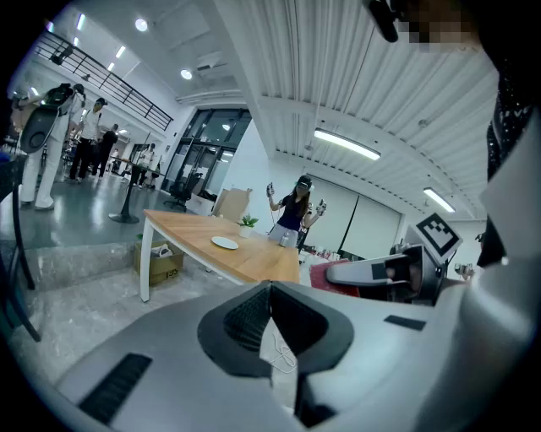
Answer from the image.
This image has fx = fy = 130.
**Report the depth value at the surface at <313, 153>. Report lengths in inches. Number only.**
121.9

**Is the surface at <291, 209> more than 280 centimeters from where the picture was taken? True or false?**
false

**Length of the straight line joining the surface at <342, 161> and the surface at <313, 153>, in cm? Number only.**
80.6

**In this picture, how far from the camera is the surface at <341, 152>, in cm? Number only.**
255.5

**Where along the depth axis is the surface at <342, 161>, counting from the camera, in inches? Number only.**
114.3

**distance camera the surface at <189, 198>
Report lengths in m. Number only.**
3.411

